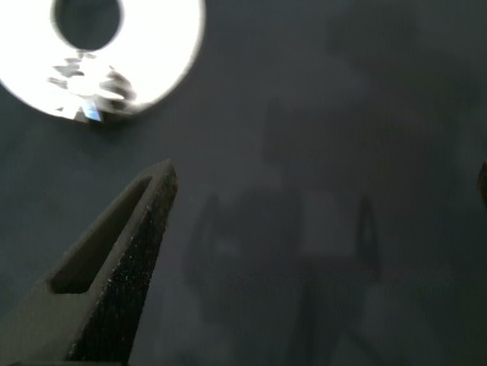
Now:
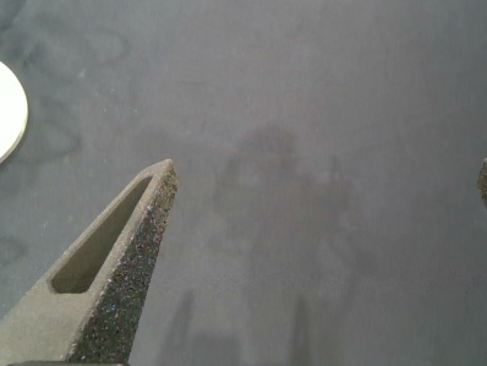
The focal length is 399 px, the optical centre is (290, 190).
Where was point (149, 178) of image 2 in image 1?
on the gripper
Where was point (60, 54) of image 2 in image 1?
out of view
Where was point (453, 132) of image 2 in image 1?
out of view
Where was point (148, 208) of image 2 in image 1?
on the gripper
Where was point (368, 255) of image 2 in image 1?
out of view
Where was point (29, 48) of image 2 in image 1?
out of view
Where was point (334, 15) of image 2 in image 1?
out of view
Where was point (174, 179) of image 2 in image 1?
on the gripper
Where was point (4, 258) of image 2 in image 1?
hidden
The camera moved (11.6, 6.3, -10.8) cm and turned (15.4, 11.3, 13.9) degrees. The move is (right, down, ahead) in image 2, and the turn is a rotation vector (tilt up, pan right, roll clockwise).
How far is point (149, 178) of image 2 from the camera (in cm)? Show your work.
In image 1: it moves with the camera, so can't triangulate
Depth ~ 11.0 cm
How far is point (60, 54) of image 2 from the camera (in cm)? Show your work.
In image 1: out of view, so can't triangulate
Depth ~ 39.5 cm
